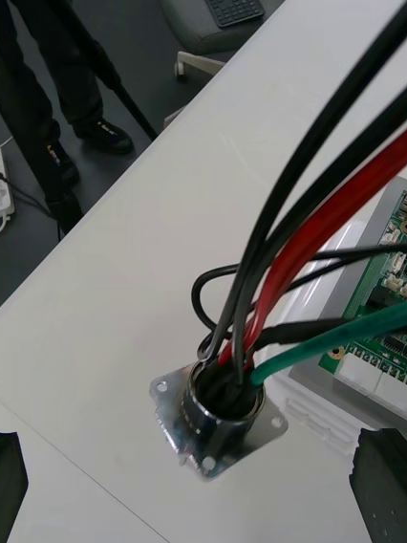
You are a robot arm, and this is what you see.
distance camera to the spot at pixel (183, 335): 363mm
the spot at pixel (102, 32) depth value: 1690mm
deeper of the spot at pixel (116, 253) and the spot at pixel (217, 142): the spot at pixel (217, 142)
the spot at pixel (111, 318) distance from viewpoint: 375mm
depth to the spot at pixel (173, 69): 1550mm
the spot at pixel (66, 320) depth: 375mm
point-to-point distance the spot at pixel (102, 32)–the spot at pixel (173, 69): 438mm
